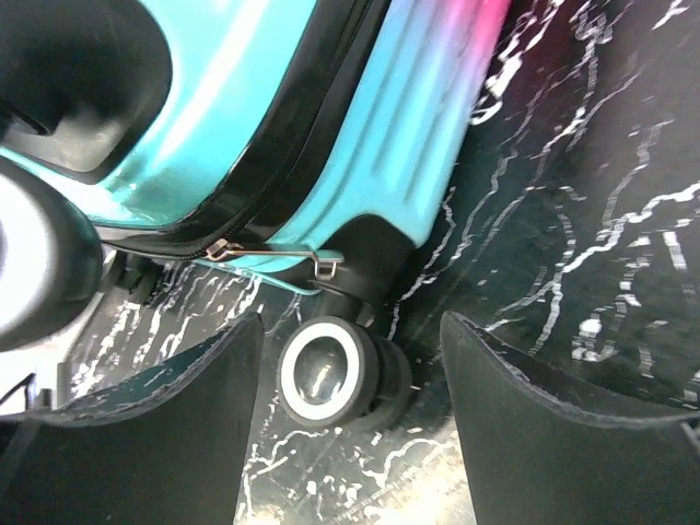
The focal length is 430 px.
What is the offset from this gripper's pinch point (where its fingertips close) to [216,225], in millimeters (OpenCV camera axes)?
(-55, -36, 26)

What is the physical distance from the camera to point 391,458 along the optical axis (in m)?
0.220

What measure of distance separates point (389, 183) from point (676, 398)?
0.497 ft

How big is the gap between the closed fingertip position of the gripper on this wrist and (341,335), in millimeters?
60

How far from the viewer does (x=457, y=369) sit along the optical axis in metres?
0.124

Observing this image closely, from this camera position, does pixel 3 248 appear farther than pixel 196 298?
No

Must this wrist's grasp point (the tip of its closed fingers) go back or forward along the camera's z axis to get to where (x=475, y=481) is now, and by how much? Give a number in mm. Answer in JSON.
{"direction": "back", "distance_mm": 42}

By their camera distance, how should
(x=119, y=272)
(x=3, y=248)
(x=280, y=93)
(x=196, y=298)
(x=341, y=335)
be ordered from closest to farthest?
(x=3, y=248) → (x=280, y=93) → (x=341, y=335) → (x=196, y=298) → (x=119, y=272)

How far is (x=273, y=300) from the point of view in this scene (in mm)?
334

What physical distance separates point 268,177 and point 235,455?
0.337 ft

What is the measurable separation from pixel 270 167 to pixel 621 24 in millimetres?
205

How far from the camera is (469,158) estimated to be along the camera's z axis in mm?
260

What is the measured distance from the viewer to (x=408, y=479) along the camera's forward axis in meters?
0.210

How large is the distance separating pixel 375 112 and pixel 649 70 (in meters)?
0.135

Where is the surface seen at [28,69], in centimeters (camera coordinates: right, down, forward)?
(-8.9, -5.4, 11.6)

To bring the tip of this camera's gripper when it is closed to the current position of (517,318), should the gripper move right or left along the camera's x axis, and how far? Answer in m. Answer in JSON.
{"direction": "right", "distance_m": 0.080}

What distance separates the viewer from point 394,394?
0.705 ft

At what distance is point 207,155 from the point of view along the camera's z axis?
6.10 inches

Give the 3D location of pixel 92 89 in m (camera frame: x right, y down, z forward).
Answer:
(-0.080, -0.054, 0.130)

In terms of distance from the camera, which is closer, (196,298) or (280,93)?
(280,93)

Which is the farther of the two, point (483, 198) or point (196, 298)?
point (196, 298)

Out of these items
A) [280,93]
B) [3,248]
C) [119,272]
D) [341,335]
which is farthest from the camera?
[119,272]

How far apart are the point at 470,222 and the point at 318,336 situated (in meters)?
0.106

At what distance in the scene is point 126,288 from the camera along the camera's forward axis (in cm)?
51.5

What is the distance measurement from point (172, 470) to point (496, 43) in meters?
0.302

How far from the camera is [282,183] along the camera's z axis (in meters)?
0.177

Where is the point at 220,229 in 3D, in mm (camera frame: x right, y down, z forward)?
(-55, -16, 176)
